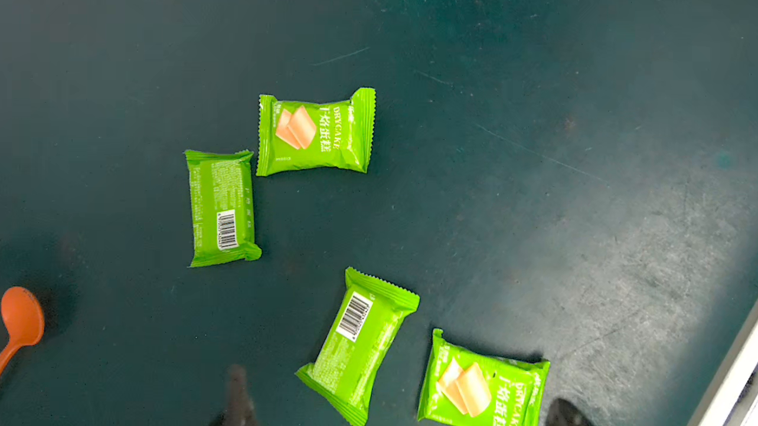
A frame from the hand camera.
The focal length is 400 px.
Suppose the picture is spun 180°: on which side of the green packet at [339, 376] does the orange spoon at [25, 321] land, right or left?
right
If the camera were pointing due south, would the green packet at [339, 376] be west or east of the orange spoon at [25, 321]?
west
